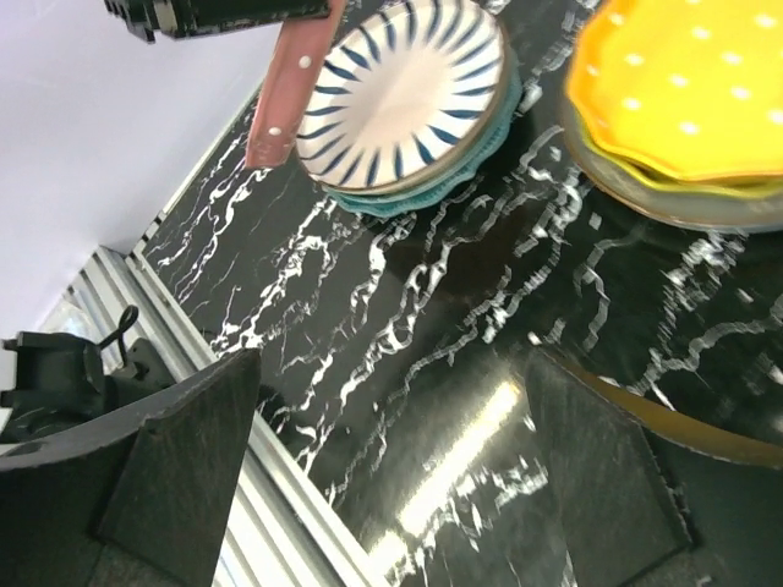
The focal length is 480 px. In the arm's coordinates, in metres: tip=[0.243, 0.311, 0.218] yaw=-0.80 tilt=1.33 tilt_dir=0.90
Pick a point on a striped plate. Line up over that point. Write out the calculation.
Striped plate: at (404, 94)
Spot straight below the gripper: (543, 441)
Error right in the picture ≈ -0.069 m
Error up in the picture ≈ 0.292 m
Picture right, in the arm's axes = (cos(yaw), sin(yaw)) = (cos(-0.80), sin(-0.80)) = (0.697, -0.717)
Picture up, in the arm's axes = (-sin(yaw), cos(yaw)) = (0.717, 0.697)
Move = error right × picture right + error up × picture up = -0.069 × (0.697, -0.717) + 0.292 × (0.717, 0.697) = (0.161, 0.253) m
New position = tip + move = (0.243, 0.311) + (0.161, 0.253) = (0.404, 0.564) m
Length of the move = √(0.161² + 0.253²) = 0.300 m
Lined up already (within 0.02 m)? 0.300 ≥ 0.02, so no
